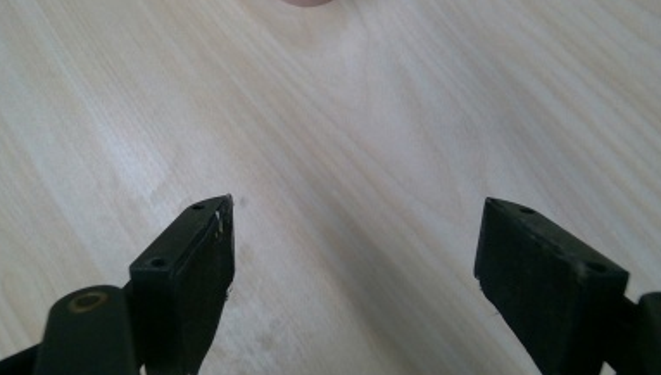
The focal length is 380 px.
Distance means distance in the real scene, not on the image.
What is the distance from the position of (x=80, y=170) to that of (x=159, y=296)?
0.415ft

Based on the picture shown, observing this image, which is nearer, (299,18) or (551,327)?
(551,327)

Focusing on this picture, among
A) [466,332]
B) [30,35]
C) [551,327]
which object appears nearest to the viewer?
[551,327]

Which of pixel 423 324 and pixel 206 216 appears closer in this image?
pixel 206 216

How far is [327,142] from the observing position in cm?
15.3

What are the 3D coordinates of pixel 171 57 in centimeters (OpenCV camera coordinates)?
(-6.9, -5.6, 16.1)

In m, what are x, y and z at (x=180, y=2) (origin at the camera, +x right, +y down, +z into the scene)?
(-0.066, -0.081, 0.163)

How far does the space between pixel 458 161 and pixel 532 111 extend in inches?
1.38

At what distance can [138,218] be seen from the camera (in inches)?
6.05

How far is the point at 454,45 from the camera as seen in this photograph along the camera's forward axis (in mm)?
154

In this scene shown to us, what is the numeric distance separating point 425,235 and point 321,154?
52mm

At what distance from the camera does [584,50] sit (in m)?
0.151

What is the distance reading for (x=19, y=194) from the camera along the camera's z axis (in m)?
0.158

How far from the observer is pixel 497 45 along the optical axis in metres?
0.153

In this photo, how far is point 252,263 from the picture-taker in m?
0.149

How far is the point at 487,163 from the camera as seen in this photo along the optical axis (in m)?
0.148

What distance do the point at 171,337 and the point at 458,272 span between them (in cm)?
11.1

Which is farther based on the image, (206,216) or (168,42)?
(168,42)

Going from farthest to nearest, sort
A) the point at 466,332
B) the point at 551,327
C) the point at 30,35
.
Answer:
the point at 30,35
the point at 466,332
the point at 551,327

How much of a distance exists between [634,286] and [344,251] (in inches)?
4.20

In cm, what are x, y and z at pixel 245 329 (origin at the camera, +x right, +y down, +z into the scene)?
(-3.3, 5.6, 14.6)

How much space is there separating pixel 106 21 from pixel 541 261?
19.0cm

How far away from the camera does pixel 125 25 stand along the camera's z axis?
164 millimetres
